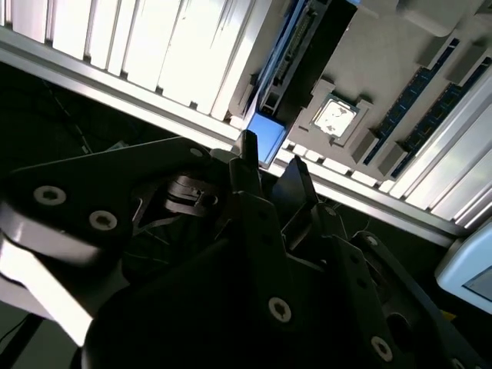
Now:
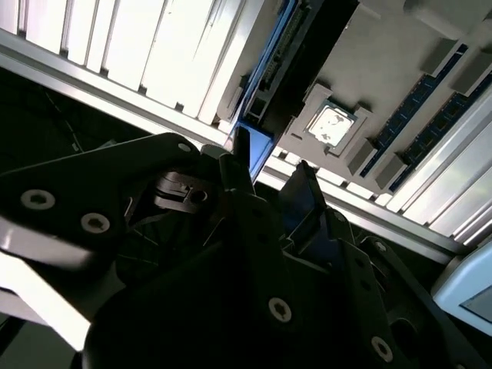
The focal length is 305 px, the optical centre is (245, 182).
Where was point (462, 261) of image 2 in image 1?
[463, 243]
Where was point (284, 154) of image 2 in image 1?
[292, 146]
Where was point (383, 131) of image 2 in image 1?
[384, 122]
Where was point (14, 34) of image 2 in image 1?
[42, 43]
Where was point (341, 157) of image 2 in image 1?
[345, 147]
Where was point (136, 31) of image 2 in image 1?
[153, 37]
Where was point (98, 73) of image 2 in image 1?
[118, 76]
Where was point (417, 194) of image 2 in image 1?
[419, 181]
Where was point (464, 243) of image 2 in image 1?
[465, 226]
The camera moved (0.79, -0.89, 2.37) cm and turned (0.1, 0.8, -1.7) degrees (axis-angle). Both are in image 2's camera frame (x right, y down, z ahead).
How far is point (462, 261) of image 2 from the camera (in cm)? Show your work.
In image 1: (463, 243)
Lens distortion: small
With the camera's turn undone = (463, 243) rotated by (-0.1, -0.8, 1.7) degrees = (455, 249)
Disparity in y = 249 - 261 = -12 px
Pixels from centre = 249 - 182 = 67 px
Depth = (focal length * move down - pixels from centre * move ahead) / disparity = (305 * (-0.89) - 67 * 2.37) / (-12) = (-271.45 - 158.79) / (-12) = -430.24 / (-12) = 35.9 cm
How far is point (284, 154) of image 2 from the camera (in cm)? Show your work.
In image 1: (292, 146)
Lens distortion: small
With the camera's turn undone = (292, 146) rotated by (-0.1, -0.8, 1.7) degrees = (289, 148)
Disparity in y = 148 - 154 = -6 px, too small to triangulate
Depth by eye ≈ 33.2 cm
